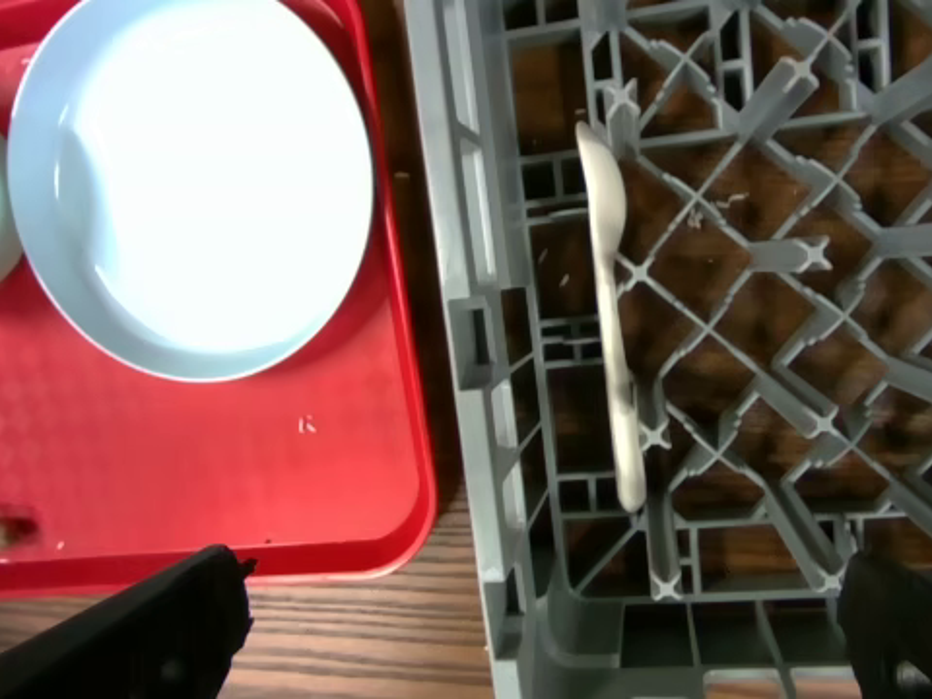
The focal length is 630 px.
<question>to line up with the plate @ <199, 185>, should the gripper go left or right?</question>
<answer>left</answer>
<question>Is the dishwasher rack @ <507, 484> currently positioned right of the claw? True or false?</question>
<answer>false</answer>
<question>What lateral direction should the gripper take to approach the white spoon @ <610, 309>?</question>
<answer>right</answer>
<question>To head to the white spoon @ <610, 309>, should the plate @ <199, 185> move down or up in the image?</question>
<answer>down</answer>
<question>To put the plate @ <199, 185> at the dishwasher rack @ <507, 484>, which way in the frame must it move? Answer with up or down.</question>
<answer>down</answer>
